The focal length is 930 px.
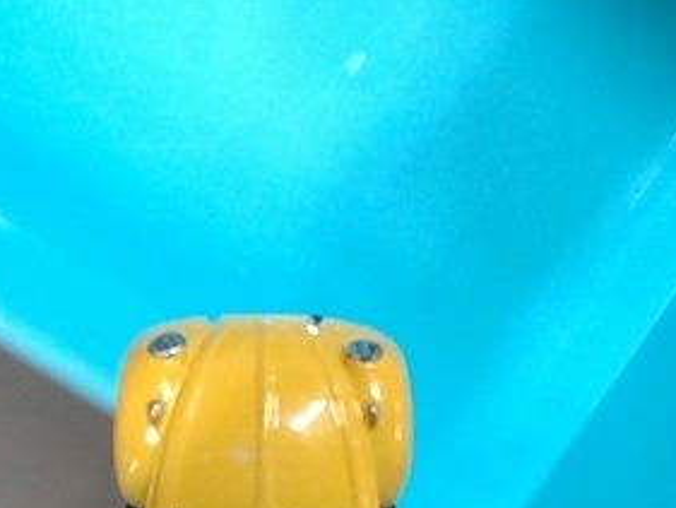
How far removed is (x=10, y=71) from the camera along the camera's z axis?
30.3cm

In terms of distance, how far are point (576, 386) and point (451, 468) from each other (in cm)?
5.8

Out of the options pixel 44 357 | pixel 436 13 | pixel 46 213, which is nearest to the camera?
pixel 44 357

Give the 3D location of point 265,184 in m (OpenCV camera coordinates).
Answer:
(-0.025, -0.024, 0.324)

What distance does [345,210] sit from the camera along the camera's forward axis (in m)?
0.330

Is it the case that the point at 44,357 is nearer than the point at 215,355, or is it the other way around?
the point at 215,355

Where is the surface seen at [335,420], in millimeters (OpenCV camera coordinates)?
(0, 25, 140)

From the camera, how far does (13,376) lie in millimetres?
311

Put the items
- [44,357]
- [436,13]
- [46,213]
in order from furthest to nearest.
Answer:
[436,13] → [46,213] → [44,357]

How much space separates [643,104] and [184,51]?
0.169 metres

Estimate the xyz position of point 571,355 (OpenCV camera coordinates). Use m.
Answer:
(0.089, 0.039, 0.354)

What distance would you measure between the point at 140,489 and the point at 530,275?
0.763 feet

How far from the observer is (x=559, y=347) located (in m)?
0.352

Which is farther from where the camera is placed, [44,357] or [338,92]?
[338,92]

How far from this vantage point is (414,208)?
1.102 feet

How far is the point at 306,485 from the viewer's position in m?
0.136

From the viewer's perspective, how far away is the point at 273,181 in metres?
0.324

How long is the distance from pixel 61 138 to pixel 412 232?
12.5 cm

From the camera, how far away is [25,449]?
31.4 cm

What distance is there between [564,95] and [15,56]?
190 millimetres

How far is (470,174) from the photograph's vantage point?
339mm

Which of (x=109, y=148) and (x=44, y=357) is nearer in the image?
(x=44, y=357)

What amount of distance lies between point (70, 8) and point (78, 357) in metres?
0.134
